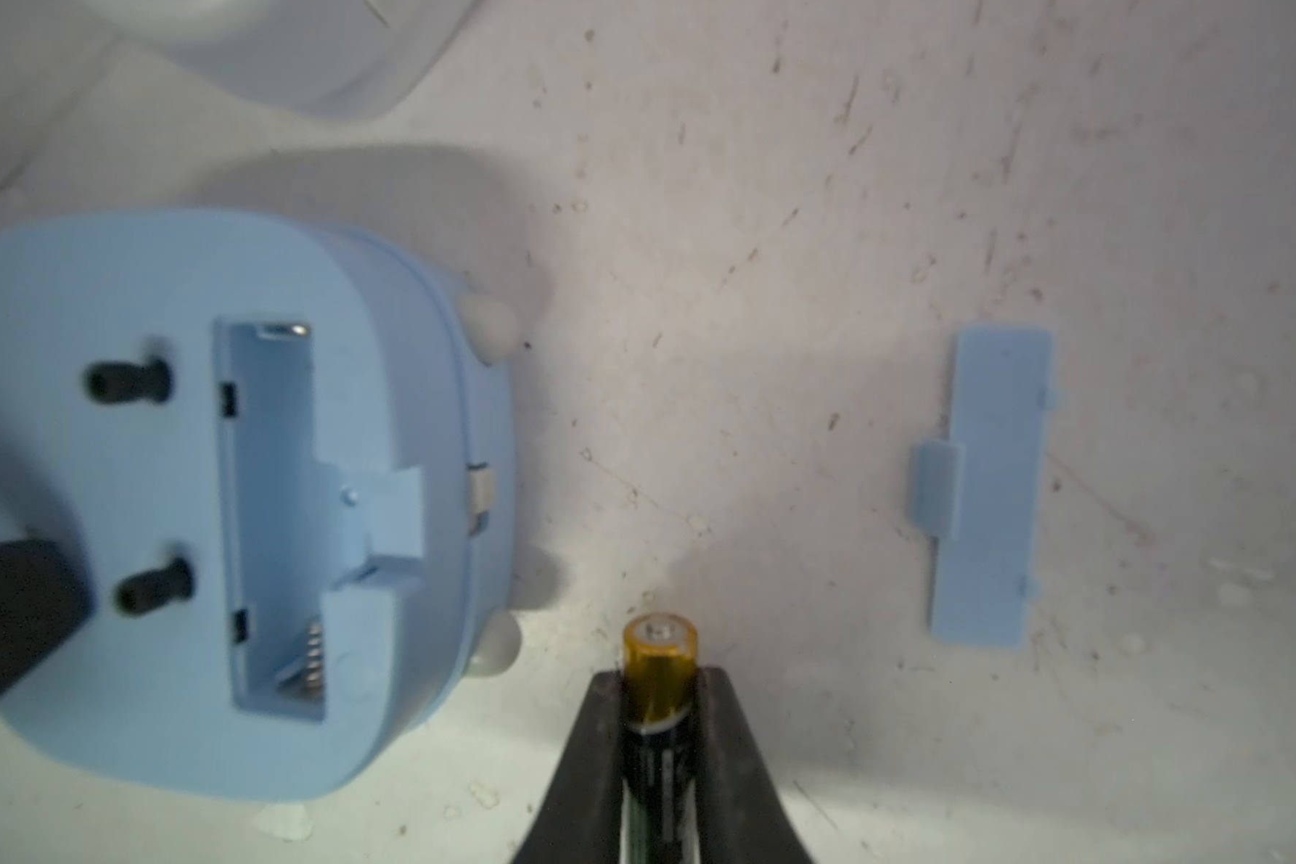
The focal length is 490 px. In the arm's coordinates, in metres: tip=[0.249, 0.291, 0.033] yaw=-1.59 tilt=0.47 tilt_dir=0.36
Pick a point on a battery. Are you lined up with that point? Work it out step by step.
Battery: pixel (658, 649)
Where the gripper would land: (658, 696)
Gap right in the image ≈ 0.002 m
Gap up in the image ≈ 0.013 m
Image right, in the arm's axes = (cos(yaw), sin(yaw)) = (cos(-1.59), sin(-1.59)) = (-0.019, -1.000)
Image up, in the arm's axes = (-sin(yaw), cos(yaw)) = (1.000, -0.019)
Move = gap right · image right + gap up · image up = 0.002 · (-0.019, -1.000) + 0.013 · (1.000, -0.019) = (0.013, -0.002) m
Goal = tip + move = (0.249, 0.291) + (0.013, -0.002) = (0.262, 0.289) m
Distance to move = √(0.013² + (-0.002)²) = 0.013 m
Lined up (within 0.02 m)? 0.013 < 0.02, so yes
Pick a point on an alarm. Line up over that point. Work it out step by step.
Alarm: pixel (230, 483)
Where the gripper would land: (658, 696)
Gap right in the image ≈ -0.063 m
Gap up in the image ≈ 0.041 m
Image right, in the arm's axes = (cos(yaw), sin(yaw)) = (cos(-1.59), sin(-1.59)) = (-0.019, -1.000)
Image up, in the arm's axes = (-sin(yaw), cos(yaw)) = (1.000, -0.019)
Move = gap right · image right + gap up · image up = -0.063 · (-0.019, -1.000) + 0.041 · (1.000, -0.019) = (0.042, 0.062) m
Goal = tip + move = (0.249, 0.291) + (0.042, 0.062) = (0.291, 0.353) m
Distance to move = √(0.042² + 0.062²) = 0.075 m
Lined up before moving (within 0.02 m)? 0.075 ≥ 0.02, so no
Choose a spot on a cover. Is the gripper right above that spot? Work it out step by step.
Cover: pixel (982, 492)
Where the gripper would land: (658, 696)
Gap right in the image ≈ 0.061 m
Gap up in the image ≈ 0.038 m
Image right, in the arm's axes = (cos(yaw), sin(yaw)) = (cos(-1.59), sin(-1.59)) = (-0.019, -1.000)
Image up, in the arm's axes = (-sin(yaw), cos(yaw)) = (1.000, -0.019)
Move = gap right · image right + gap up · image up = 0.061 · (-0.019, -1.000) + 0.038 · (1.000, -0.019) = (0.037, -0.062) m
Goal = tip + move = (0.249, 0.291) + (0.037, -0.062) = (0.286, 0.229) m
Distance to move = √(0.037² + (-0.062)²) = 0.072 m
Lined up (within 0.02 m)? 0.072 ≥ 0.02, so no
